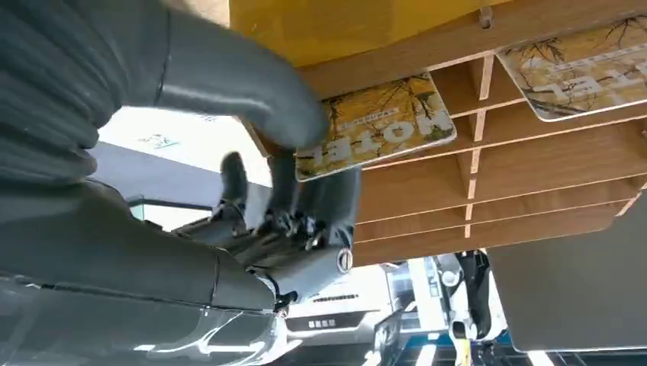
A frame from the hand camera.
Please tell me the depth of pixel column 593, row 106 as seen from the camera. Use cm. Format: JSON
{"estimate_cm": 9.5}

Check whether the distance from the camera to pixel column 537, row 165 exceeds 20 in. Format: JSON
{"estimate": false}

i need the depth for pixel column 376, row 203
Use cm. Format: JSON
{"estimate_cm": 21.2}

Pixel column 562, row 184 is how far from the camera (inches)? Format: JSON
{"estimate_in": 7.4}

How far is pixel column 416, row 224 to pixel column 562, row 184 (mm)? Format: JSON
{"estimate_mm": 87}

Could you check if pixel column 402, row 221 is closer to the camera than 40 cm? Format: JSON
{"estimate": true}

